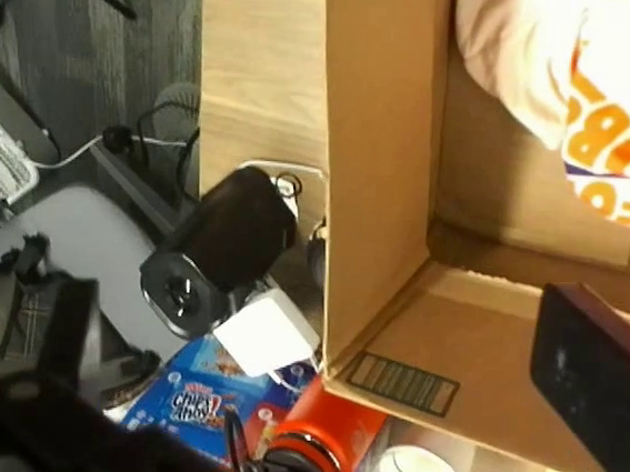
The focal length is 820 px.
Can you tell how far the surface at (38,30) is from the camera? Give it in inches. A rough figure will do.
~77 inches
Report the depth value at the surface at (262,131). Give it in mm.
~884 millimetres
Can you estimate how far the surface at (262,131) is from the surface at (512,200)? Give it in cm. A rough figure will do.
~27 centimetres
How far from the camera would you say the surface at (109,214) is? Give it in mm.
~1400 millimetres
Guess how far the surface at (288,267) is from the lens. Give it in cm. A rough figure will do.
~93 centimetres
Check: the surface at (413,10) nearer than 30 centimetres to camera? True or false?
false
